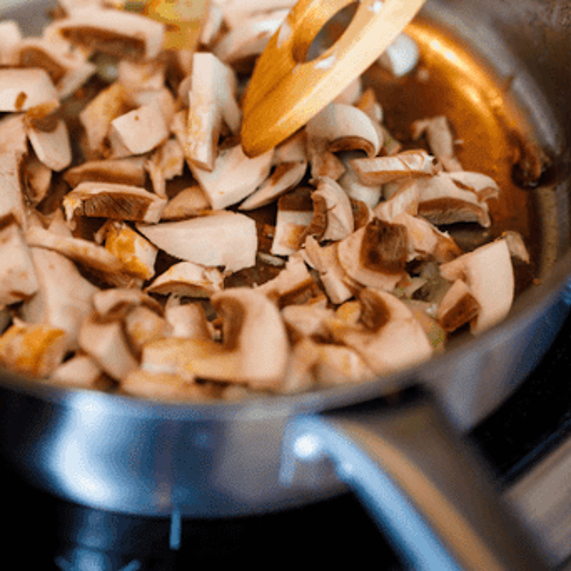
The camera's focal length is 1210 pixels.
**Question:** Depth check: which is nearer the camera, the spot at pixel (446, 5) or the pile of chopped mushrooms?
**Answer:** pile of chopped mushrooms

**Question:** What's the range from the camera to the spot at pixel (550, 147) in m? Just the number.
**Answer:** 0.374

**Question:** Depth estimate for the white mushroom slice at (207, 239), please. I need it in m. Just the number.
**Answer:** 0.337

